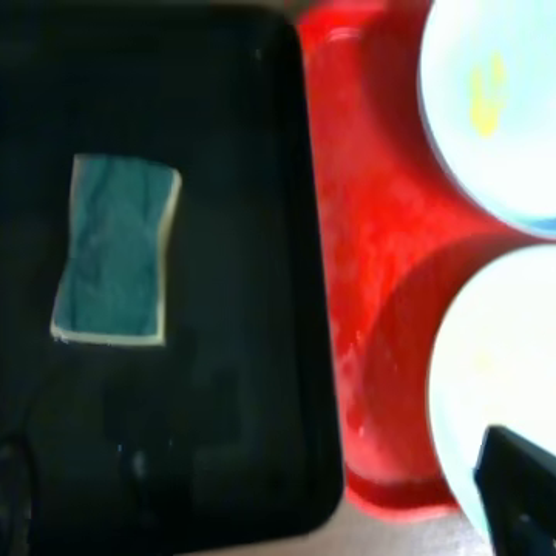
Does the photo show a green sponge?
Yes
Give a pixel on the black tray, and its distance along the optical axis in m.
(227, 184), 0.288 m
